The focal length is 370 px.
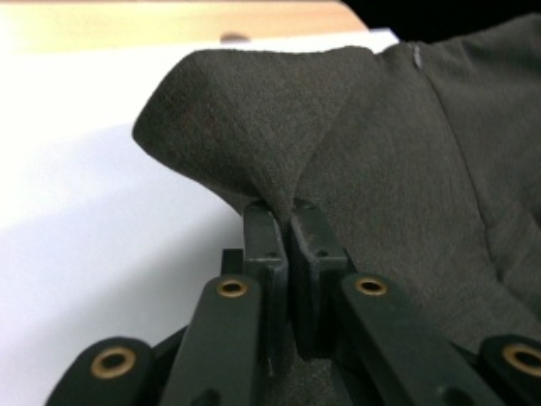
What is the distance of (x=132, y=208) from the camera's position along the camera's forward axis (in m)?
0.251

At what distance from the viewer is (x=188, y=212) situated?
0.268m

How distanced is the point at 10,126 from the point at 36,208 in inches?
2.74

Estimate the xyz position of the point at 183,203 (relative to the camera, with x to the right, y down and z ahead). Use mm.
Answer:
(-65, 1, 270)

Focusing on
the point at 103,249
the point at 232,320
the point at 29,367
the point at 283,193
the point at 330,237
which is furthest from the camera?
the point at 103,249

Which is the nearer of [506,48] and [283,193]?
[283,193]

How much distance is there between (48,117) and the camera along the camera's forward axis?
26.1cm

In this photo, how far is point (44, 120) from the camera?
0.846ft

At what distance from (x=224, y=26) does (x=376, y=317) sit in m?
0.440

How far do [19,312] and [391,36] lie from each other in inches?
22.05

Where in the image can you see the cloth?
[262,127]

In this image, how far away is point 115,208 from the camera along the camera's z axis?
0.246 metres

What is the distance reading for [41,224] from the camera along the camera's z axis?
0.221 m

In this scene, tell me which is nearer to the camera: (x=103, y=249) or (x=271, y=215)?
(x=271, y=215)

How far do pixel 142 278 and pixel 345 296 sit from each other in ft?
0.621

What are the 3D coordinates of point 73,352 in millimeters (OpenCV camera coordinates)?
(-108, 82, 194)

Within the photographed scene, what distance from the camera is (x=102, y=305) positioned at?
0.212 meters

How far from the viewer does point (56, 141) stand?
25.3 centimetres
